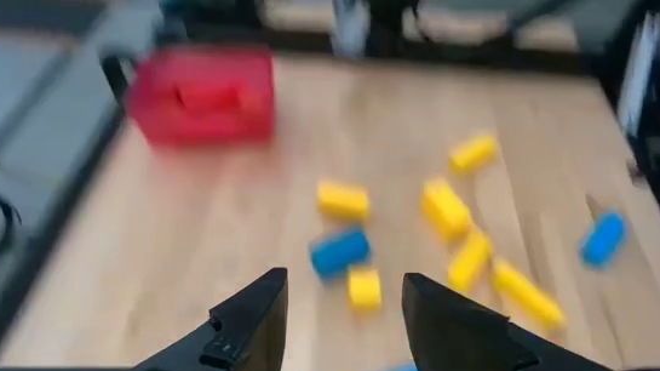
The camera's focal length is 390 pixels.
If the long yellow block at pixel (446, 210) were pushed directly away from the blue block at pixel (343, 250), would it move to the right or left in the image? Answer: Right
Wiping the photo from its right edge toward its left edge, which gets reached sooner, the blue block at pixel (343, 250) or the long yellow block at pixel (446, 210)? Answer: The long yellow block
